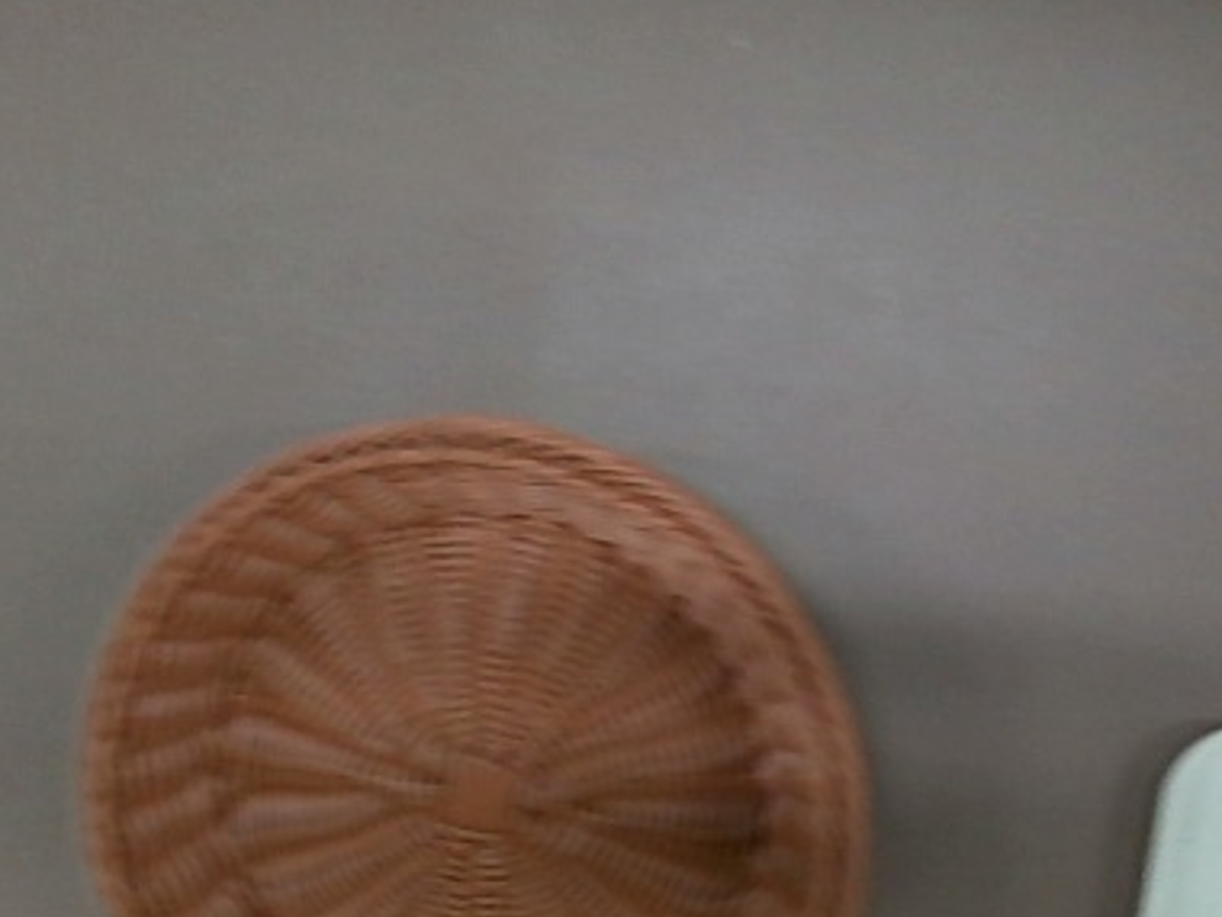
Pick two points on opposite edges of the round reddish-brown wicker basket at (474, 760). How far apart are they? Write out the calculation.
True span ≈ 28.8 cm
Edges: (88, 801), (863, 801)
Span in the image = 863 - 88 = 775 px
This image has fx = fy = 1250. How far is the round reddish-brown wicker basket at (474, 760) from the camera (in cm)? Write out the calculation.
Distance = focal length * true span / span in the image = 1250 * 28.8 / 775 = 46.5 cm
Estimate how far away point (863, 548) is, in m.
0.484
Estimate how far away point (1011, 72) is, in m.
0.454
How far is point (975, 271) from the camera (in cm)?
46.6
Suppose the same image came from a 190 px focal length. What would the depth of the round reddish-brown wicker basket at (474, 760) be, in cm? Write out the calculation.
Distance = focal length * true span / span in the image = 190 * 28.8 / 775 = 7.1 cm
